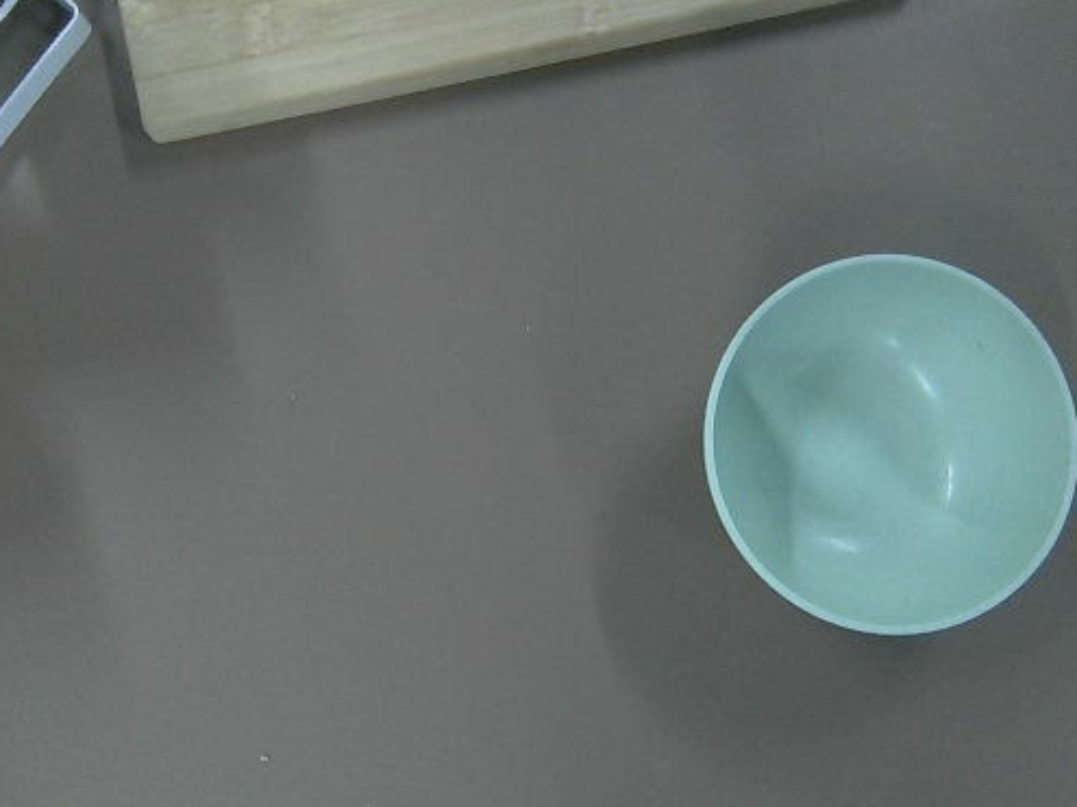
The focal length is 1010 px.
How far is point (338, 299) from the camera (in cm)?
41.4
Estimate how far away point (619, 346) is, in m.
0.417
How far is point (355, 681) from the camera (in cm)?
40.4
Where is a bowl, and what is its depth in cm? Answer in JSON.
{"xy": [895, 440], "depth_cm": 41.6}
